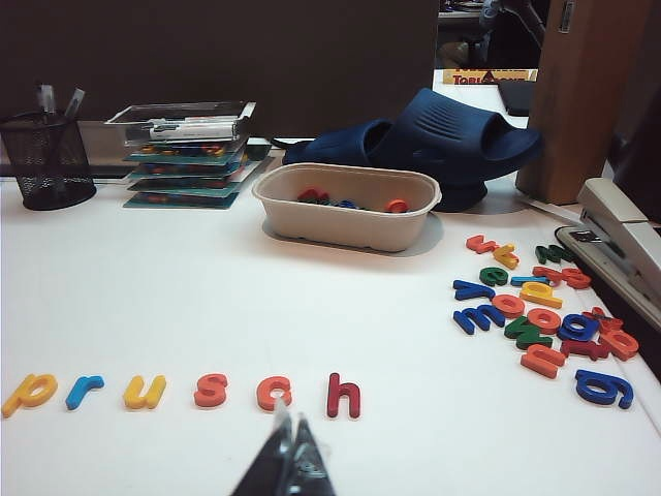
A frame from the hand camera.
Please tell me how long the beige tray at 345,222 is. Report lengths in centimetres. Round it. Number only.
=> 16
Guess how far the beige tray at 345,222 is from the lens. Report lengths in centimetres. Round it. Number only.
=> 44
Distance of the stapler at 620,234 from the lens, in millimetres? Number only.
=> 392
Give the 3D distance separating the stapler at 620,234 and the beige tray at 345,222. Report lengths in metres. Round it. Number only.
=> 0.23
